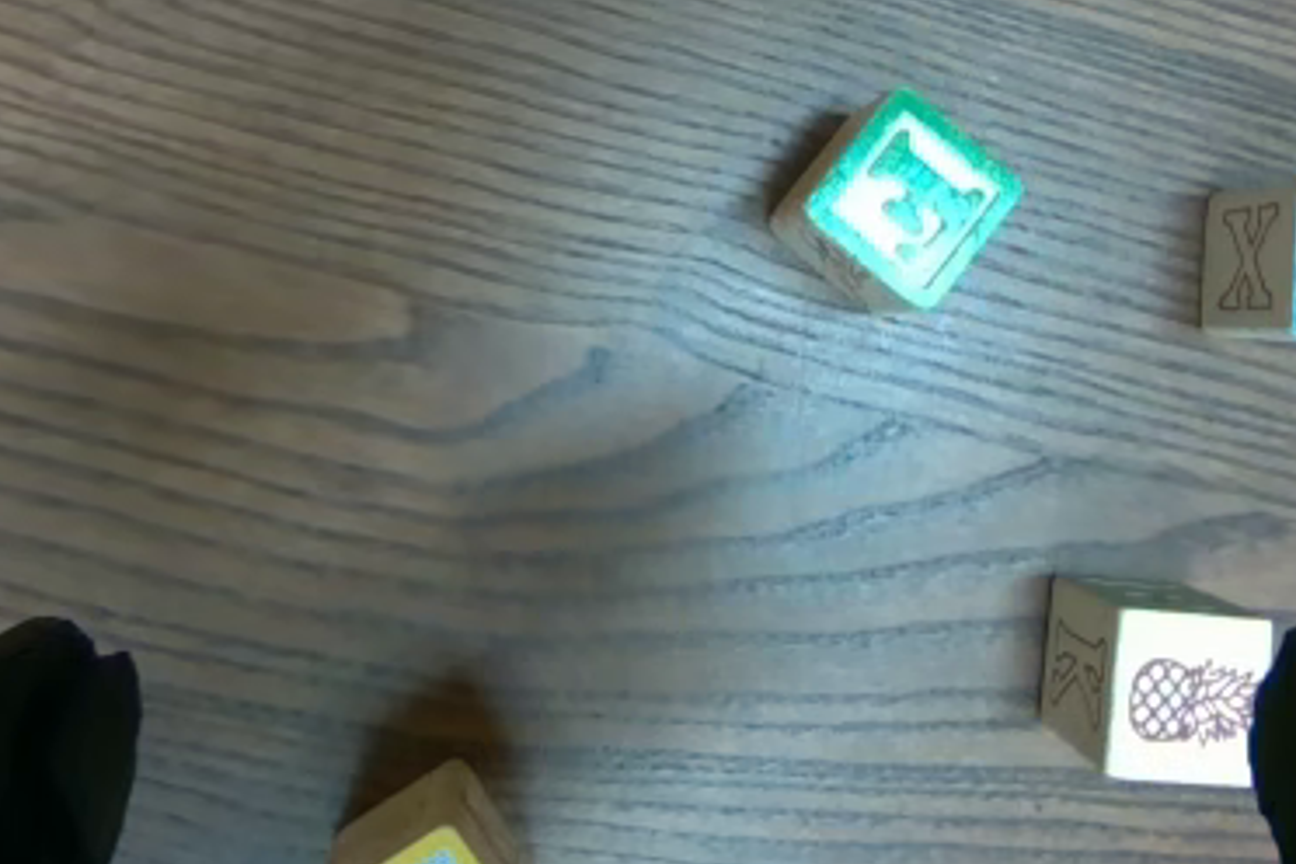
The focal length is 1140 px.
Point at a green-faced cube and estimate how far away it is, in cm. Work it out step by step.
Position in the image: (897, 210)
Edges: (834, 284), (957, 133)
Span in pixels = sqrt((957 - 834)^2 + (284 - 133)^2) = 195 px
Actual span: about 3.6 cm
Depth = focal length * actual span / span in pixels = 1140 * 3.6 / 195 = 21.0 cm
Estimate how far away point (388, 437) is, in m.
0.221
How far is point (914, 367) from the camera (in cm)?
23.2
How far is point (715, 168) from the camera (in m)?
0.230
